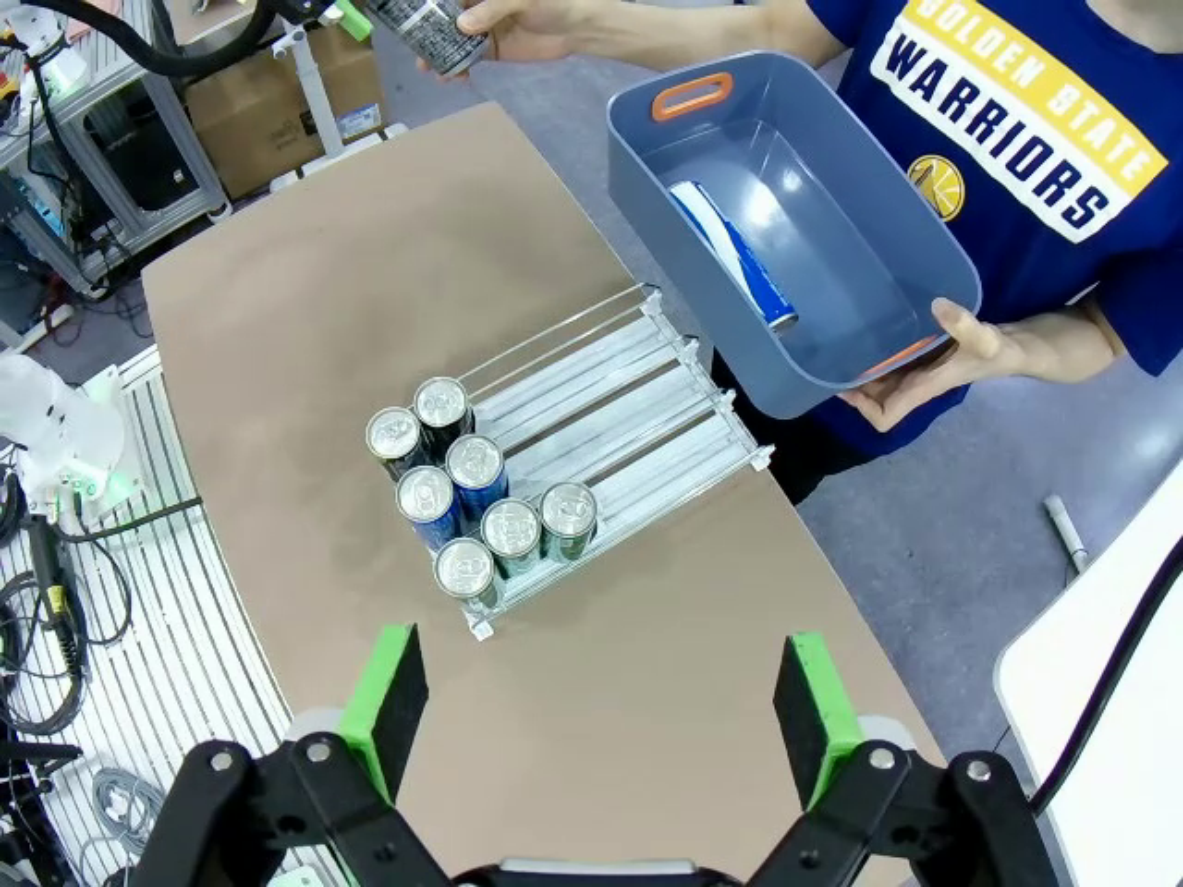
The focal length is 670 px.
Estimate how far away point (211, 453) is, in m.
0.716
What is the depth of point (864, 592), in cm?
163.3
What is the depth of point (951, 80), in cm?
45.3
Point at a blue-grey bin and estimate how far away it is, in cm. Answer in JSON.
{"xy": [847, 239], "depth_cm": 53.1}
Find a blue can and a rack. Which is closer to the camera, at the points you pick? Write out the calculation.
Blue can: at (426, 494), depth ≈ 57.2 cm
Rack: at (605, 401), depth ≈ 76.2 cm
Depths: 57.2 < 76.2
Closer to the camera: blue can
